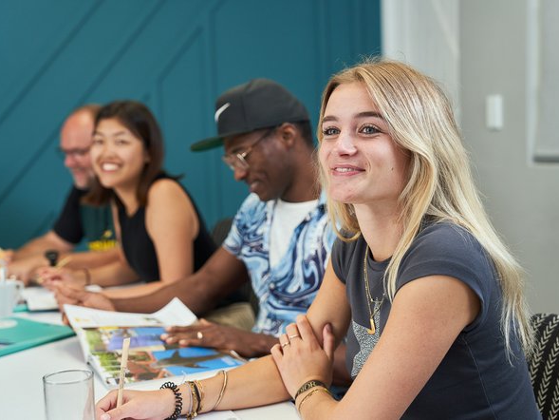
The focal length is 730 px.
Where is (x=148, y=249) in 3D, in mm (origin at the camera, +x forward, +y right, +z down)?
(2526, -452, 136)

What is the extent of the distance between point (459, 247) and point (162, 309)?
1.00 m

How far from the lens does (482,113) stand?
311cm

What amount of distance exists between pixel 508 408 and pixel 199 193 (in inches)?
113

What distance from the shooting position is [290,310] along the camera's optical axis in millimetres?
1908

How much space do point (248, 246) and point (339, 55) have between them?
2.30 m

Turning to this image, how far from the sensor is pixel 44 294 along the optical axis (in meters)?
2.38

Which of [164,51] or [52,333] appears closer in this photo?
[52,333]

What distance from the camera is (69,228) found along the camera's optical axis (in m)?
3.25

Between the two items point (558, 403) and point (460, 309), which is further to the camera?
point (558, 403)

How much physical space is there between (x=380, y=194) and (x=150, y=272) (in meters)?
1.46

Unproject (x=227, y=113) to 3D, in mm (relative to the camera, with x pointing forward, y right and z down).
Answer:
(2004, -143, -264)

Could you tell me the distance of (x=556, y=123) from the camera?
272cm

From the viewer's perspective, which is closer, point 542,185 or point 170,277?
point 170,277

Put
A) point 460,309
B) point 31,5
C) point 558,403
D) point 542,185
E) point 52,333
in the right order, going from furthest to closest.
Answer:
point 31,5
point 542,185
point 52,333
point 558,403
point 460,309

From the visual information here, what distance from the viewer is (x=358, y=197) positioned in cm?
126

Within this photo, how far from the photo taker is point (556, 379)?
135 cm

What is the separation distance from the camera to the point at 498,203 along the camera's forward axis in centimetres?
308

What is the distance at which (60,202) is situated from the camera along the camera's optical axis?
3644mm

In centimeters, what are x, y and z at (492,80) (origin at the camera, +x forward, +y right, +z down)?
(304, 88, -54)

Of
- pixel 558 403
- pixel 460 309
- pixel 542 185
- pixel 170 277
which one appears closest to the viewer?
pixel 460 309

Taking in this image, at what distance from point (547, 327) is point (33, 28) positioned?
9.69 feet

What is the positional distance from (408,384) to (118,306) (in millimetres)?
1128
